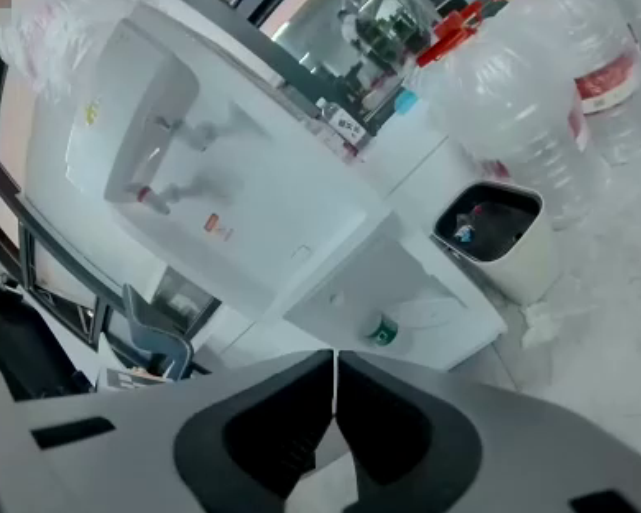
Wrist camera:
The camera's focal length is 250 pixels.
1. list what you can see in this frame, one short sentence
There's a white sink with faucets, a bin with a dark inside, large clear plastic bottles, a small labelled bottle, a green cup-like item, a grey-blue chair and the gripper.
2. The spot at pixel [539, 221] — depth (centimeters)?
32.2cm
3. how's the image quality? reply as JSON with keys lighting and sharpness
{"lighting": "bright", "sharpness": "slightly soft"}
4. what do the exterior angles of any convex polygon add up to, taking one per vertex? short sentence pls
They always add up to 360 degrees.
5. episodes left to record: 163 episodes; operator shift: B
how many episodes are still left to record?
163 episodes
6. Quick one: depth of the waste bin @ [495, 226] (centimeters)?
46.9cm
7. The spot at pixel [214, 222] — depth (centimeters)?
36.4cm
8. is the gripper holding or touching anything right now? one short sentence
No, the jaws look empty and aren't visibly touching any object.
